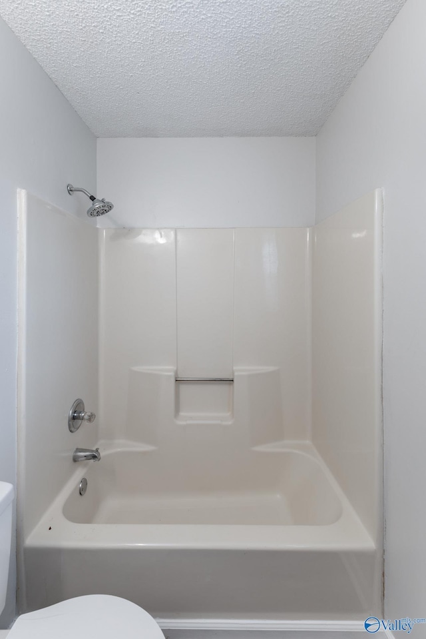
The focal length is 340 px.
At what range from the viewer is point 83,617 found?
0.94 metres

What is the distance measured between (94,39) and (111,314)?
1.32m

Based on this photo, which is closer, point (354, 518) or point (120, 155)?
point (354, 518)

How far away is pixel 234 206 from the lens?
2.09m

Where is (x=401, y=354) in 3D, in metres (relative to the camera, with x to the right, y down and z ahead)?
(0.62, 0.11, 1.13)

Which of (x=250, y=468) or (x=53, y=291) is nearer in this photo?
(x=53, y=291)

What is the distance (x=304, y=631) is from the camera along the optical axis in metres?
1.29

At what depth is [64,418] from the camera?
1610 millimetres

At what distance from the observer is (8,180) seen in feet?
3.93

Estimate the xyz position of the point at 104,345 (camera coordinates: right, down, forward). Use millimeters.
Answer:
(-670, 160, 2113)

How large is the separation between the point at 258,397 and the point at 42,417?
3.88 ft

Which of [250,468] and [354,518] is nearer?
[354,518]

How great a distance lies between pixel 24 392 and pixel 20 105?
1055 mm

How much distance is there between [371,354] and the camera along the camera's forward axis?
51.4 inches

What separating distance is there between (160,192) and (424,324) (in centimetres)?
163

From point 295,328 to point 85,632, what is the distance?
64.8 inches

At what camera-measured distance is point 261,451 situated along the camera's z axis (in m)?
2.06

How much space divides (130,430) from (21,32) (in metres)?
1.92

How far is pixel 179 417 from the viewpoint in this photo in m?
2.10

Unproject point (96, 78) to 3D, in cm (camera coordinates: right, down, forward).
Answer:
(-50, -104, 148)

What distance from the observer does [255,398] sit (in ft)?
6.81
